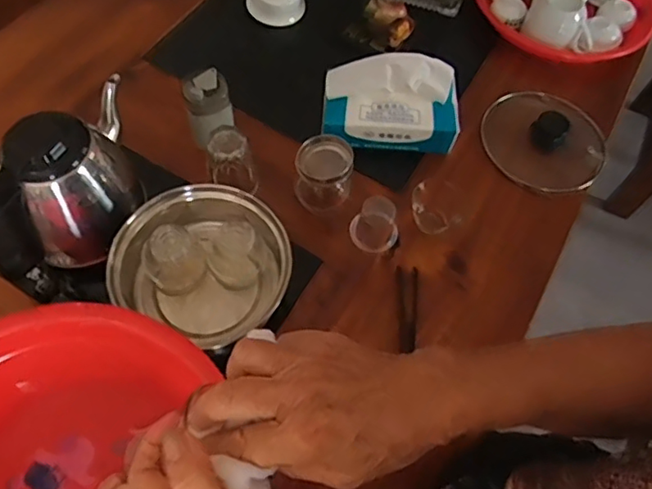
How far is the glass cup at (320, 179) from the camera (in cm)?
63.7
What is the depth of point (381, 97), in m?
0.627
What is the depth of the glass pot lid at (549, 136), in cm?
68.6
